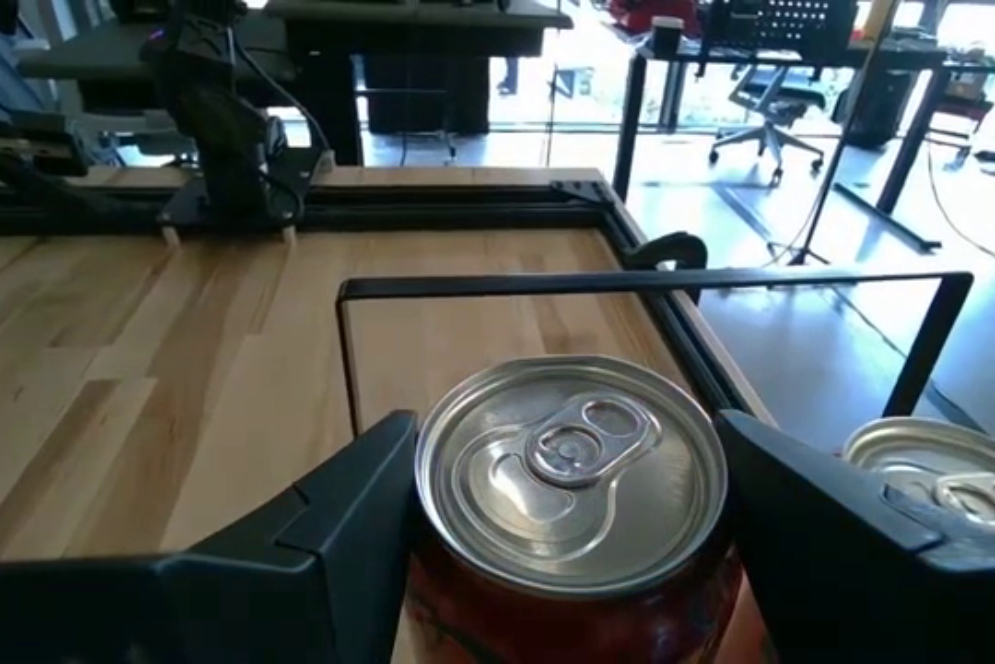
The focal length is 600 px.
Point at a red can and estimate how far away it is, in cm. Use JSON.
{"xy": [577, 565], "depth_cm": 8.4}
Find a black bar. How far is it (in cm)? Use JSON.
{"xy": [634, 85], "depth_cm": 253.7}
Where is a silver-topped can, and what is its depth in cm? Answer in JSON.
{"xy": [942, 462], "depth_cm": 13.2}
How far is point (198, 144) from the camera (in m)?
0.52
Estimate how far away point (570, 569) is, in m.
0.08
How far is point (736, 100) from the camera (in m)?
3.44
